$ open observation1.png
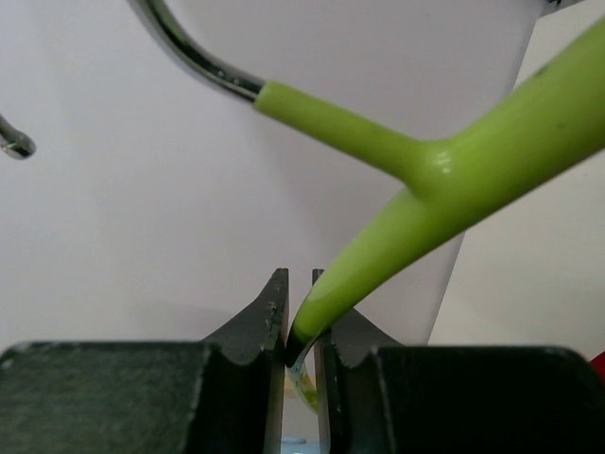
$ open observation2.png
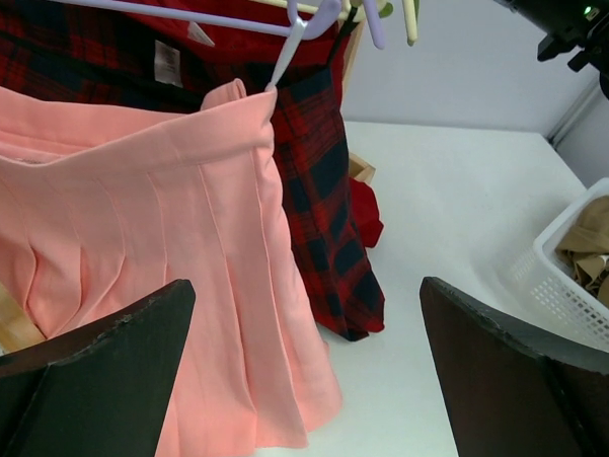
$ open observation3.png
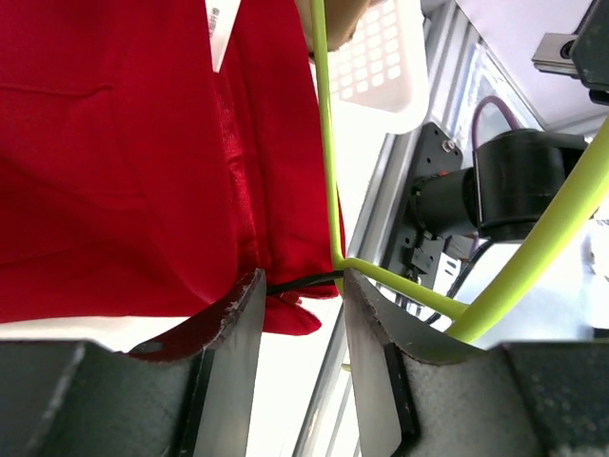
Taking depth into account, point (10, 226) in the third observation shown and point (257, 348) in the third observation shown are 149mm apart.
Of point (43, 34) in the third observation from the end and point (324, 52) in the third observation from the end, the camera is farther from point (324, 52) in the third observation from the end.
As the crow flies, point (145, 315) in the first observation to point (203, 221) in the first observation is 149mm.
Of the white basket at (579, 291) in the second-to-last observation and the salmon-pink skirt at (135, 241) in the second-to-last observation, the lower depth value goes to the salmon-pink skirt.
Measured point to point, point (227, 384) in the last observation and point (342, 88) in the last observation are 270mm apart.
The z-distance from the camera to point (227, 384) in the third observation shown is 81mm.
